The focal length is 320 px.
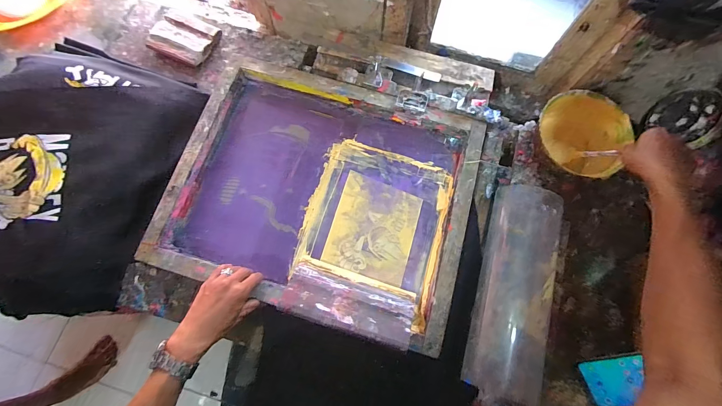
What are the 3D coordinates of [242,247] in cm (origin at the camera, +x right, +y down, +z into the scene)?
(-21.9, 8.1, 59.1)

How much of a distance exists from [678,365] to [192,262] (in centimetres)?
65.3

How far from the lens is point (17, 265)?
1.869ft

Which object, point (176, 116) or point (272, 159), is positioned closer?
point (272, 159)

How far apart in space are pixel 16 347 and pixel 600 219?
1579 millimetres

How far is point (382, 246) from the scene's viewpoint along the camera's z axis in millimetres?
612

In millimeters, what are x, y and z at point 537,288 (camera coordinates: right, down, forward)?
(305, 148, 554)

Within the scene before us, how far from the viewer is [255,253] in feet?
1.947

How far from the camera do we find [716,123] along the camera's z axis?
0.569m

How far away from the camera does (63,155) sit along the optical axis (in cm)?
58.9

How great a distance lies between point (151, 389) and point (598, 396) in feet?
2.208

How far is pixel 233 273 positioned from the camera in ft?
1.714

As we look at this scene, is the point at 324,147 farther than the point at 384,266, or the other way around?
the point at 324,147

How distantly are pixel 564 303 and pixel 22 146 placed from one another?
102.5cm

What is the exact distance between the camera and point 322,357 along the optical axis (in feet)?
2.052

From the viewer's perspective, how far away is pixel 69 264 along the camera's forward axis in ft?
2.009

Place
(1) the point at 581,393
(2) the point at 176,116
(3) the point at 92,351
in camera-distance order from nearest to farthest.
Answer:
(1) the point at 581,393 < (2) the point at 176,116 < (3) the point at 92,351

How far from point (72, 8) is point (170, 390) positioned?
86.0 cm

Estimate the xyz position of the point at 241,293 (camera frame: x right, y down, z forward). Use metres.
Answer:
(-0.184, 0.140, 0.493)

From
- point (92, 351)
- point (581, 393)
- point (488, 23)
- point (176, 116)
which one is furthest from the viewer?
point (488, 23)

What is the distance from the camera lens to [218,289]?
1.600 feet

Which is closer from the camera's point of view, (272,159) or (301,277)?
(301,277)

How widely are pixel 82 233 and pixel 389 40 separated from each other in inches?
29.30
